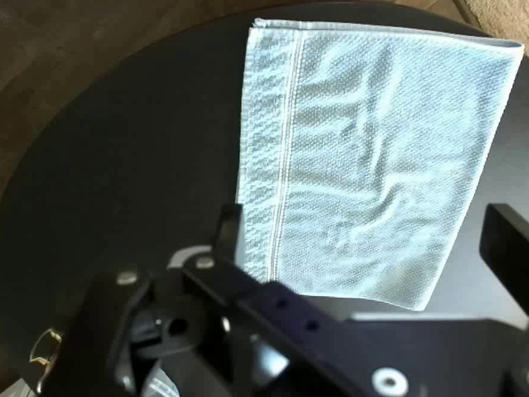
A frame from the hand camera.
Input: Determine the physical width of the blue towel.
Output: Roughly 13.0 inches
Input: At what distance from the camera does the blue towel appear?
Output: Roughly 21.2 inches
